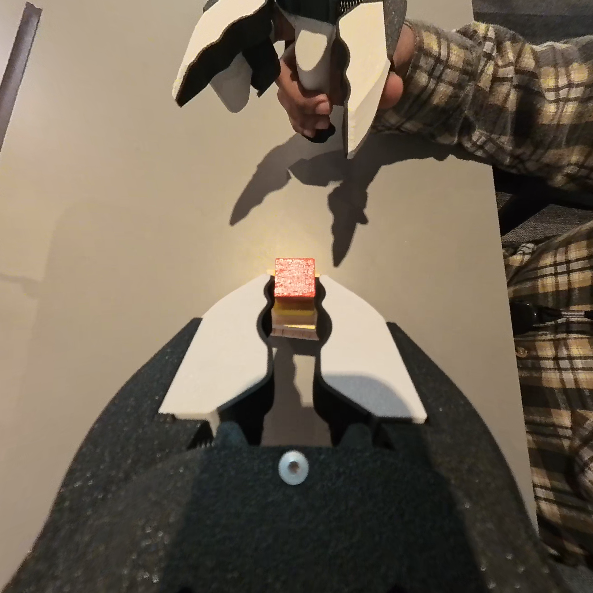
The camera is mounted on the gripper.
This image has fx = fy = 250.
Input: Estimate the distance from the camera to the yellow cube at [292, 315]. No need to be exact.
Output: about 15 centimeters
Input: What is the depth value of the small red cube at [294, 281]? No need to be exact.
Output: about 13 centimeters
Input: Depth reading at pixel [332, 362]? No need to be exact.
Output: about 8 centimeters
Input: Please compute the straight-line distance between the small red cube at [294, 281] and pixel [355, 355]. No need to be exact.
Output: about 6 centimeters
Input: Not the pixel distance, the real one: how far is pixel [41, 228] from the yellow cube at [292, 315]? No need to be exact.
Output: about 32 centimeters
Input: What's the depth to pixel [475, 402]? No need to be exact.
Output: about 24 centimeters
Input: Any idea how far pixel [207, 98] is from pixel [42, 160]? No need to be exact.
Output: about 21 centimeters
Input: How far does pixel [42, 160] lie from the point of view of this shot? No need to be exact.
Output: about 29 centimeters
